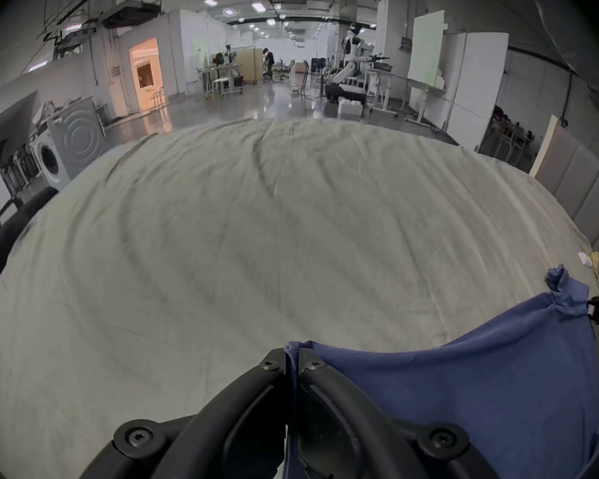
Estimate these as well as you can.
the spot at pixel x=384, y=245/the spot at pixel x=293, y=325 farther from lens: spot at pixel x=384, y=245
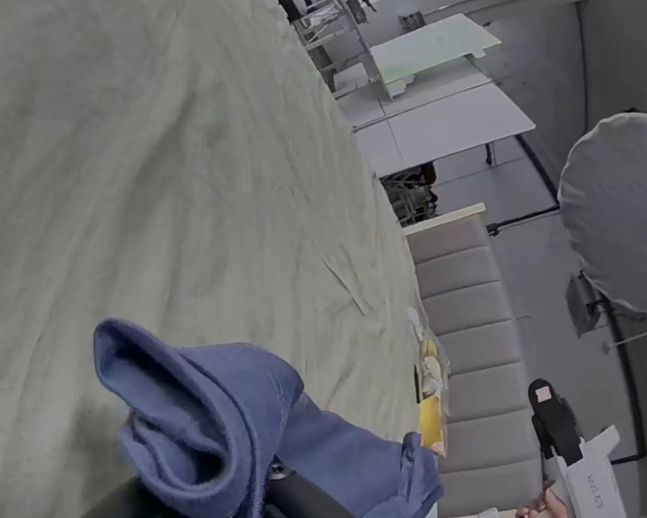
the spot at pixel x=323, y=64/the spot at pixel x=438, y=104 farther from lens: spot at pixel x=323, y=64
